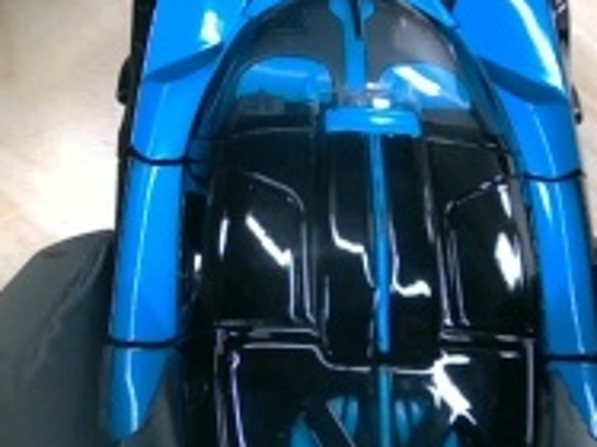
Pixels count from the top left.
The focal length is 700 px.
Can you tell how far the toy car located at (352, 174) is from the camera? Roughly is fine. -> approx. 0.08 m
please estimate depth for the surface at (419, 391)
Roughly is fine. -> approx. 0.07 m
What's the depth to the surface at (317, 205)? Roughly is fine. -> approx. 0.08 m
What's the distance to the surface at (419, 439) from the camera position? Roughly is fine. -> approx. 0.07 m
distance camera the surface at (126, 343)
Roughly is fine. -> approx. 0.07 m
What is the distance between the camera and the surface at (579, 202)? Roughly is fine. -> approx. 0.08 m
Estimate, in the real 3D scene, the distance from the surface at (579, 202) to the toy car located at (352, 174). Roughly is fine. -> approx. 0.03 m
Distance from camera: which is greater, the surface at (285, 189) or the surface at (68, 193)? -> the surface at (68, 193)
